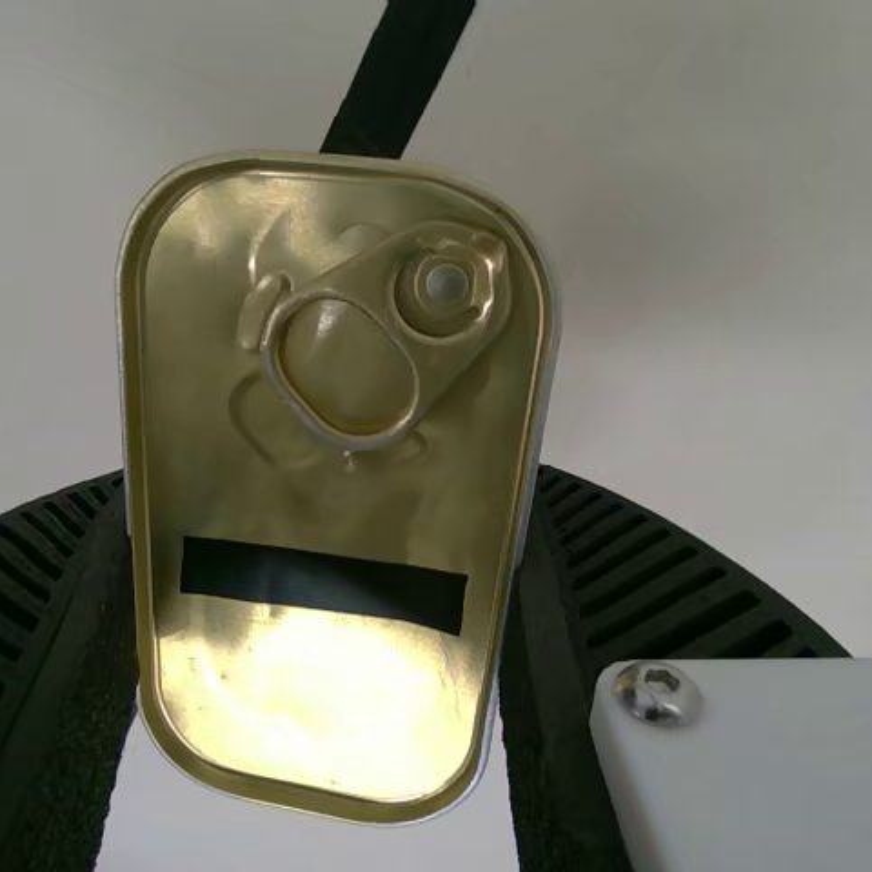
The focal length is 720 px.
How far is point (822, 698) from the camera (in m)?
0.06
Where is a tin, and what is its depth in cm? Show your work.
Position in the image: (342, 493)
Endpoints: (335, 158), (335, 816)
Span in pixels = 816 − 158 = 658 px
Actual span ≈ 9.0 cm
Distance from the camera = focal length × actual span / span in pixels = 720 × 9.0 / 658 = 9.8 cm
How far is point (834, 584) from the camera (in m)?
0.19
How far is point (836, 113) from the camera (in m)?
0.17
